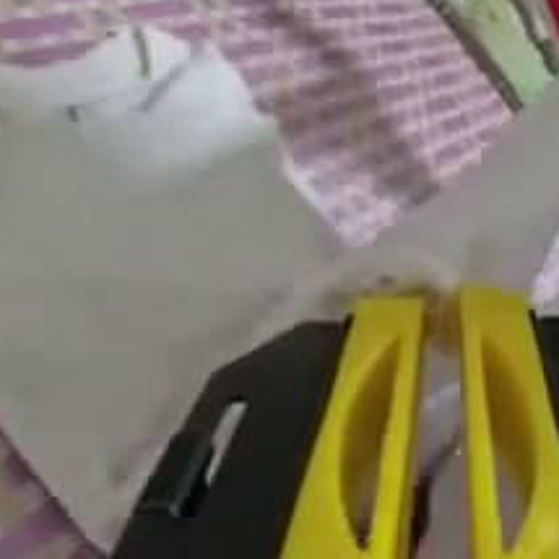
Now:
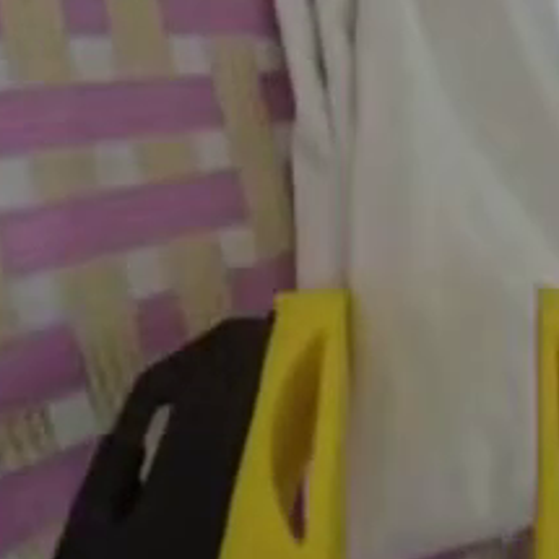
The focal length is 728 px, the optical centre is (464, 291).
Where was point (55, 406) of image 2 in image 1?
out of view
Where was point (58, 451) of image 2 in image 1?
out of view
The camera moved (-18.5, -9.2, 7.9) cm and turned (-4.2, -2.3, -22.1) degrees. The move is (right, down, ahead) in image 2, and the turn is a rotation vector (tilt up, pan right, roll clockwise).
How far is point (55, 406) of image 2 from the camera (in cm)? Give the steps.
Same point in image 1: out of view, so can't triangulate
Depth ≈ 13.8 cm
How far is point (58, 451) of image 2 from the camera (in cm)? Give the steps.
Same point in image 1: out of view, so can't triangulate
Depth ≈ 13.7 cm
